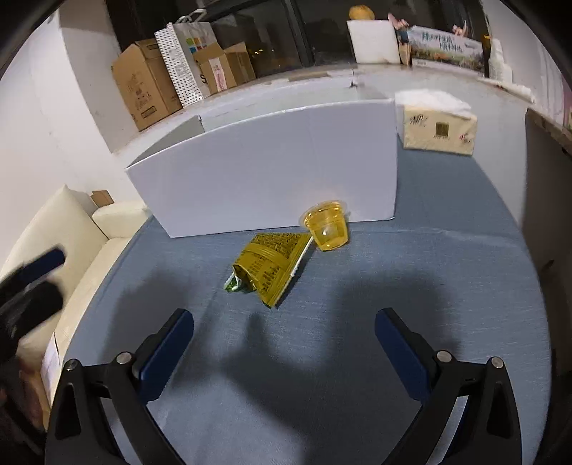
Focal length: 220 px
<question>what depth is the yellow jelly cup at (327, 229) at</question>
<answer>About 18.5 cm.</answer>
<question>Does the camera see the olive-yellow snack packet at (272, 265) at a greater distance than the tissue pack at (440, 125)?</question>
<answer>No.</answer>
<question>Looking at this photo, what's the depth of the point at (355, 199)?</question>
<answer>About 19.1 cm.</answer>
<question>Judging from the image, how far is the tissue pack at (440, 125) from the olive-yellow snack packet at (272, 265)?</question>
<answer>About 33.0 cm.</answer>
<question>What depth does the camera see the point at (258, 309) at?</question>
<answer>About 17.6 cm.</answer>
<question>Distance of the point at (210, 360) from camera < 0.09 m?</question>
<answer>No.</answer>
